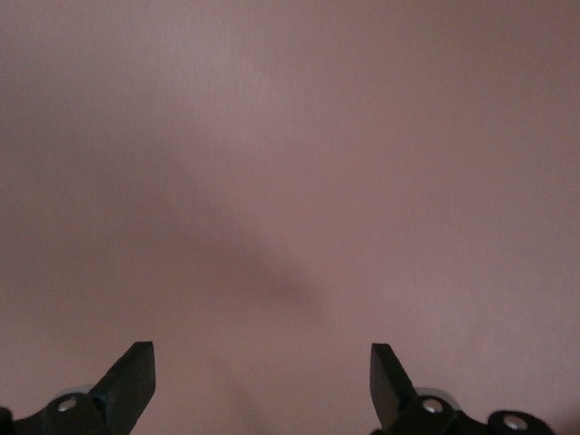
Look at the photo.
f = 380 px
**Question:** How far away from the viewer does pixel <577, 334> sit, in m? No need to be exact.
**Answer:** 0.22 metres

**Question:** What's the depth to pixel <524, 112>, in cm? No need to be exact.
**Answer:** 23 centimetres

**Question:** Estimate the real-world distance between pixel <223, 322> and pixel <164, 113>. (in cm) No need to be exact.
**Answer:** 14 centimetres

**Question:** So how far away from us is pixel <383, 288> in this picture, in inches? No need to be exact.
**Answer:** 9 inches

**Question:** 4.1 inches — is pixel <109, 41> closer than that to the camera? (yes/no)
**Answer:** no

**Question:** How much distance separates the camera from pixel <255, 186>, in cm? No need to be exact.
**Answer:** 23 centimetres

